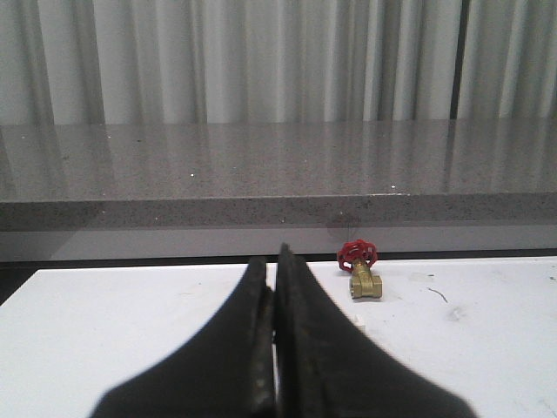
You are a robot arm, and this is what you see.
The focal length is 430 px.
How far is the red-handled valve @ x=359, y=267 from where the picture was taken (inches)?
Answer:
20in.
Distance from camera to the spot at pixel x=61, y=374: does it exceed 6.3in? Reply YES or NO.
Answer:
YES.
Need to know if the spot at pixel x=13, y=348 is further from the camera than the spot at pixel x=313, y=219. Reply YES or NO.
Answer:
NO.
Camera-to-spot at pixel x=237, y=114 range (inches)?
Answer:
46in.
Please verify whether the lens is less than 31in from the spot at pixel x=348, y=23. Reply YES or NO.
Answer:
NO.
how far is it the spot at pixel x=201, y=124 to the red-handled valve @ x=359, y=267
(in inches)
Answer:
29in.
